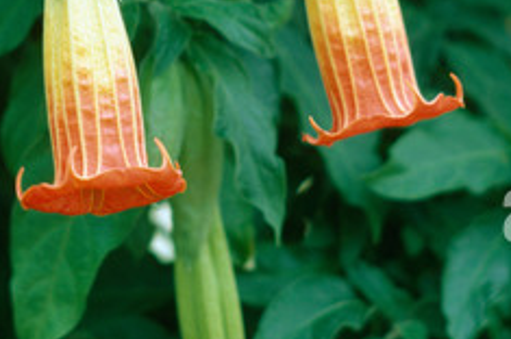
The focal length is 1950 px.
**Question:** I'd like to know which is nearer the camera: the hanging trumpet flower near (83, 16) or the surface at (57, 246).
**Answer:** hanging trumpet flower near (83, 16)

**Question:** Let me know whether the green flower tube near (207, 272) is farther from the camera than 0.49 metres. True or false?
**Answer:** True.

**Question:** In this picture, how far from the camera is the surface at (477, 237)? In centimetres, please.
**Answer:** 92.4

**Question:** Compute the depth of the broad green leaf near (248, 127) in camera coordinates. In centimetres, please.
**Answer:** 81.3

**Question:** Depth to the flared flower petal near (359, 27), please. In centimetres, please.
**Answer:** 74.3

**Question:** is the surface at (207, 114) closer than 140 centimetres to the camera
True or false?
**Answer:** True.

